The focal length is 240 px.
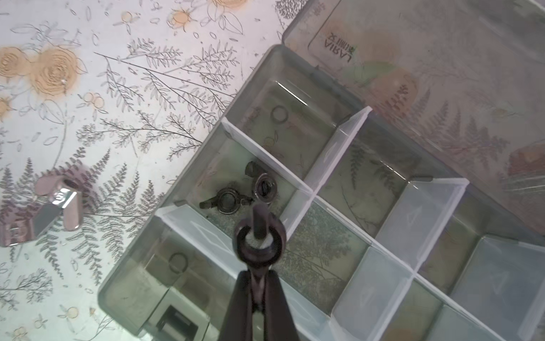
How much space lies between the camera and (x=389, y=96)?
0.216m

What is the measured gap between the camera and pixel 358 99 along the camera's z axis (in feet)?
0.540

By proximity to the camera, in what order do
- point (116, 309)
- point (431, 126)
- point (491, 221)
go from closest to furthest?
point (116, 309) < point (491, 221) < point (431, 126)

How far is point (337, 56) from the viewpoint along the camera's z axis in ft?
0.631

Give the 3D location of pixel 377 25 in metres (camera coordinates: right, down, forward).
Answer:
(0.096, -0.125, 0.217)

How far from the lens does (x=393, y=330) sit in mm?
210

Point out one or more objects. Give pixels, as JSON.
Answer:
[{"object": "thin wall", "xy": [194, 222]}, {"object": "black nut", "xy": [259, 242]}]

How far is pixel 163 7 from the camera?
0.204m

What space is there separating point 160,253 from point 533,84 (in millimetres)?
358

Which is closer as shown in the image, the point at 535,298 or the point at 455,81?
the point at 535,298

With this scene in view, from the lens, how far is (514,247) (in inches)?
7.43

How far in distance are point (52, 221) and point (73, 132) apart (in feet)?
0.228

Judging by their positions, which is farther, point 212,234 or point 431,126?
point 431,126

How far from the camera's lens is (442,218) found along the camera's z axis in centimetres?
15.6

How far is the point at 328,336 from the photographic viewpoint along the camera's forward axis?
166 mm

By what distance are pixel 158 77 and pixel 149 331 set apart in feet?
0.582

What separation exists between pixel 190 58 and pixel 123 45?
62 mm

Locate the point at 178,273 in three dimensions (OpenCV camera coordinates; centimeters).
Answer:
(-7.7, 7.7, 19.7)
